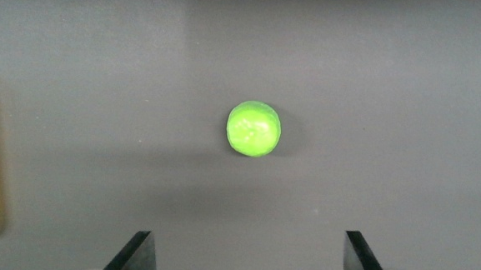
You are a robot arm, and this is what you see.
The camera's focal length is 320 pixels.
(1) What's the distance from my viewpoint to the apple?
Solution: 40.5 centimetres
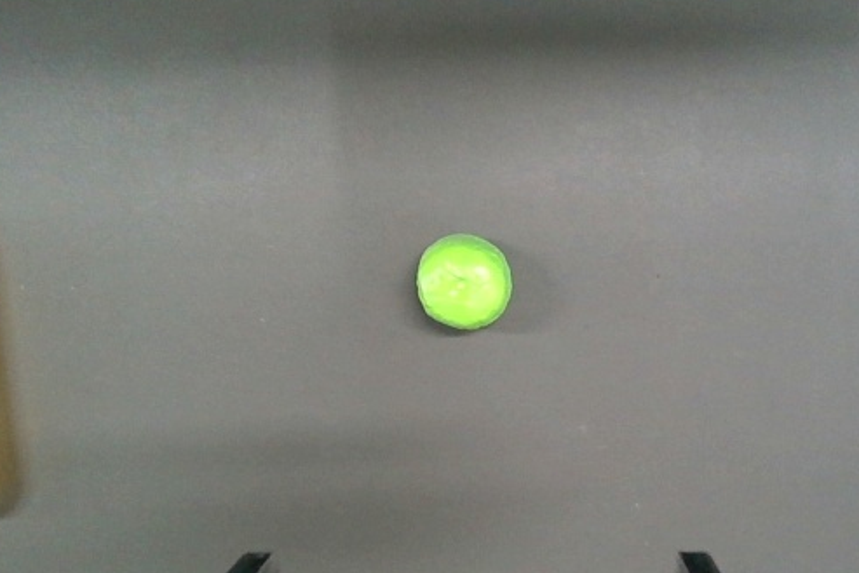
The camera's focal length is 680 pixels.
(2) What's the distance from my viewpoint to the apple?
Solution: 49.8 centimetres
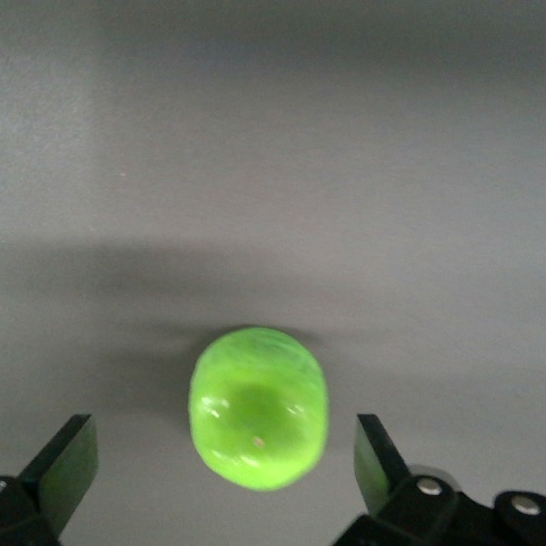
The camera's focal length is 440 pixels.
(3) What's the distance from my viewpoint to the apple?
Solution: 19.3 centimetres
